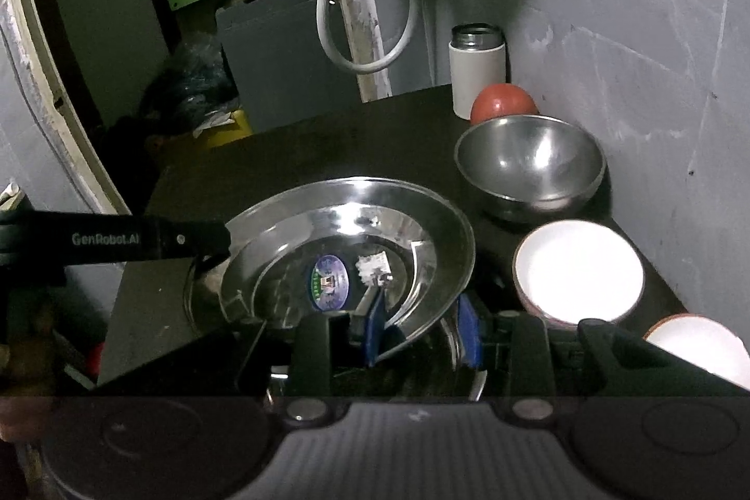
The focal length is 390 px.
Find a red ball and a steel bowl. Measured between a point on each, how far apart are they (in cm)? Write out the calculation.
Red ball: pixel (502, 106), depth ~ 36.8 cm
Steel bowl: pixel (530, 161), depth ~ 33.9 cm
Gap in the image plane ~ 6.1 cm
Depth gap = 36.8 - 33.9 = 2.9 cm
Straight-line distance = sqrt(gap in the image plane**2 + depth gap**2) = sqrt(6.1**2 + 2.9**2) = 6.8 cm
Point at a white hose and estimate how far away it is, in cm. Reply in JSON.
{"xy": [323, 9], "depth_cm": 53.0}
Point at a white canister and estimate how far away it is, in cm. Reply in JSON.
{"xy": [477, 73], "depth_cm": 41.8}
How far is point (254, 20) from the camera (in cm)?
91.2
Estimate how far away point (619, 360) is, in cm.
7.2
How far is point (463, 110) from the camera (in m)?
0.457
